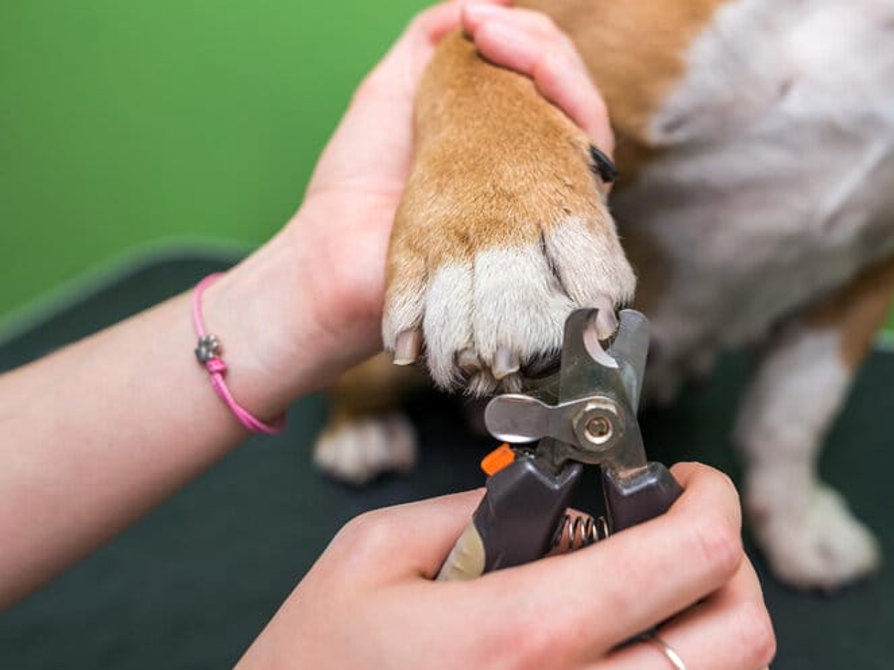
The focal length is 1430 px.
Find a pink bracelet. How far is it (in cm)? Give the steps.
Position in the image: (219, 364)
Endpoints: (192, 294), (255, 432)
Size in the image = √((255 − 192)² + (432 − 294)²) = 152 px
Actual size ≈ 5.8 cm
Depth = focal length × actual size / size in the image = 1430 × 5.8 / 152 = 54.6 cm
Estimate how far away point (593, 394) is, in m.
0.377
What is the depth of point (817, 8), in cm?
62.7
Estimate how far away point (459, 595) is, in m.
0.374
